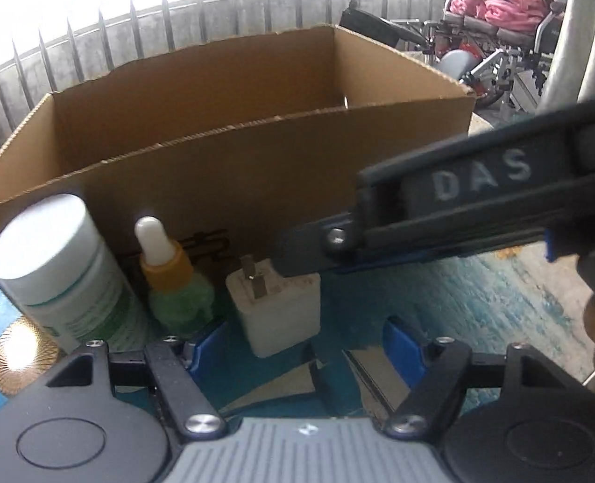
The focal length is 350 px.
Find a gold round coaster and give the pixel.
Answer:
[23,356]

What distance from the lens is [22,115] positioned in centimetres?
125.2

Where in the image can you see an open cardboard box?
(220,165)

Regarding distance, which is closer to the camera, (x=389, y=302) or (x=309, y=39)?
(x=389, y=302)

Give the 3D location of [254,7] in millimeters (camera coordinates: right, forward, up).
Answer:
(-204, 1329, 1065)

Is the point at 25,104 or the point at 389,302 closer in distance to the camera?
the point at 389,302

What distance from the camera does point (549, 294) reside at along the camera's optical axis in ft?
0.60

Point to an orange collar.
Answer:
[173, 281]

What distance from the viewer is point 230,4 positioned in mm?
1292

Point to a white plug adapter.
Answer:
(275, 309)

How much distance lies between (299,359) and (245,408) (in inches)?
1.48

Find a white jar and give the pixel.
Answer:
(56, 267)

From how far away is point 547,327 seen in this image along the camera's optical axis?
0.540 ft

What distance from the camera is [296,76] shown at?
320mm

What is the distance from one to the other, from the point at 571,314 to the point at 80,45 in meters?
1.82

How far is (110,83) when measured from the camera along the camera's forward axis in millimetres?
259

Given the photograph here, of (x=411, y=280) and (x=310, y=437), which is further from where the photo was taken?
(x=411, y=280)

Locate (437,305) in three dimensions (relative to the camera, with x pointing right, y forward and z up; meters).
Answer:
(0.081, 0.189, -0.038)

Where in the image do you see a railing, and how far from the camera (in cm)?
[210, 16], 130.6 cm

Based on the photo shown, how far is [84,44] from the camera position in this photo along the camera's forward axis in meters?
1.19

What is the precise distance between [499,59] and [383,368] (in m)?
1.05

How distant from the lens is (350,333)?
0.18 meters

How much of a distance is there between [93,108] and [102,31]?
1405 millimetres
